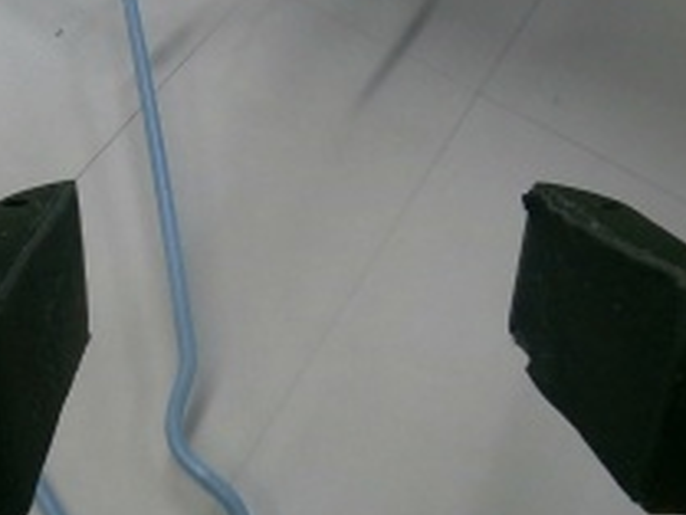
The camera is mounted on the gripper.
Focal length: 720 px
Is the surface at x=300, y=391 further back in the scene than the surface at x=356, y=109?
1. Yes
2. No
Answer:
2
Is the surface at x=44, y=221 further back in the scene than the surface at x=313, y=355?
1. No
2. Yes
Answer:
1
The surface at x=362, y=362 — depth?
1. 16.7 inches
2. 8.1 inches
Answer:
2
what is distance between the surface at x=231, y=444 and the surface at x=356, y=109
1. 1.0 inches
2. 10.4 inches
3. 4.8 inches
4. 2.2 inches
Answer:
3
